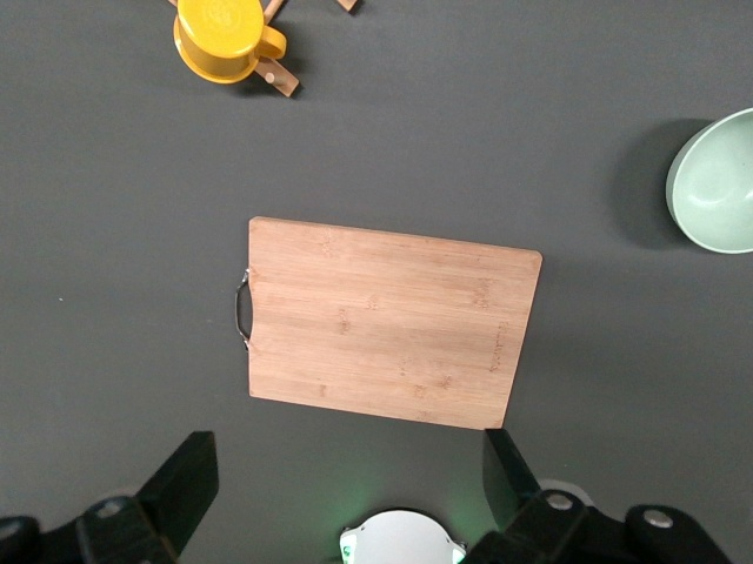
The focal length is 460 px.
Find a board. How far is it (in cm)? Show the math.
Pixel: (382, 323)
Endpoints: (251, 306), (521, 342)
Size in pixels = sqrt((521 - 251)^2 + (342 - 306)^2) = 272 px
Physical size: about 32.6 cm
Distance = focal length * physical size / size in pixels = 460 * 32.6 / 272 = 55.1 cm
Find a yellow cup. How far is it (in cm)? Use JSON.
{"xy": [224, 35], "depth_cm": 36.7}
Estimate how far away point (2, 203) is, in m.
0.545
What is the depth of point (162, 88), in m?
0.486
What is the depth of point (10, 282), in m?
0.581
